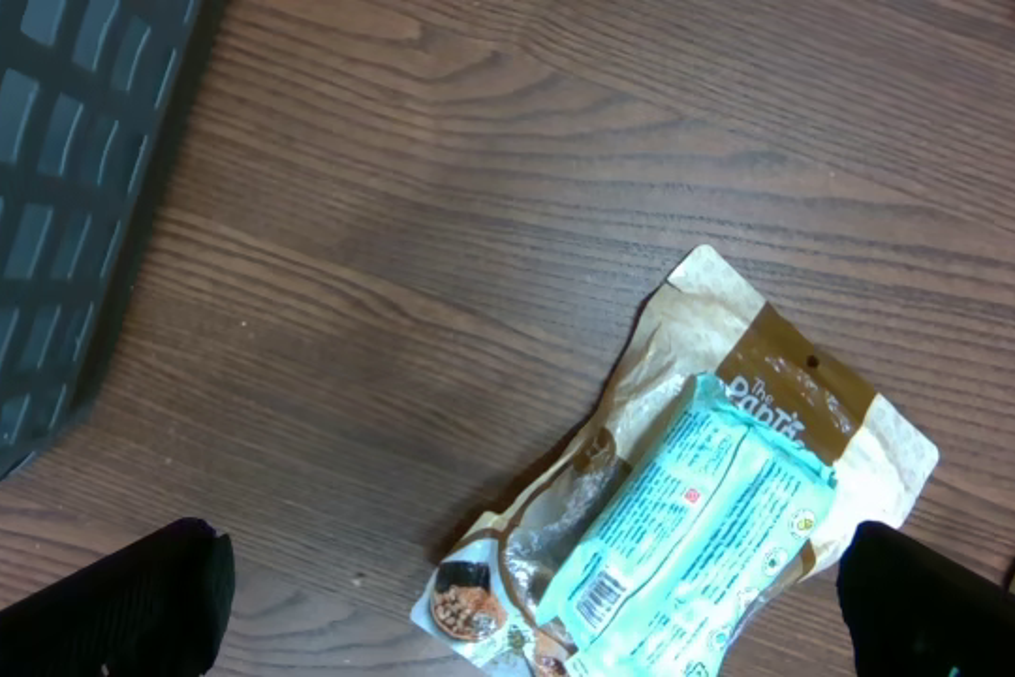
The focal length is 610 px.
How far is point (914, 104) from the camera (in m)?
0.295
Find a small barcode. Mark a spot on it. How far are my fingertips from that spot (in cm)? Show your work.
Where the fingertips would meet: pixel (509, 556), depth ≈ 9.5 cm
Small barcode: pixel (602, 595), depth ≈ 25.6 cm
Forward = object depth - fingertip depth = 25.6 - 9.5 = 16.1 cm
Right of the fingertips ≈ 3.7 cm
Down from the fingertips ≈ 7.3 cm
Total distance = sqrt(forward^2 + right^2 + down^2) = sqrt(16.1^2 + 3.7^2 + 7.3^2) = 18.1 cm
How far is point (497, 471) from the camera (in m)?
0.304
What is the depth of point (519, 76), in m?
0.292
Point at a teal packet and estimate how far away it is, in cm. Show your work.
Position in the image: (698, 533)
Opposite edges: (610, 502), (752, 600)
Size in pixels = sqrt((752 - 610)^2 + (600 - 502)^2) = 173 px
Actual size ≈ 6.9 cm
Distance from the camera = focal length * actual size / size in pixels = 610 * 6.9 / 173 = 24.3 cm
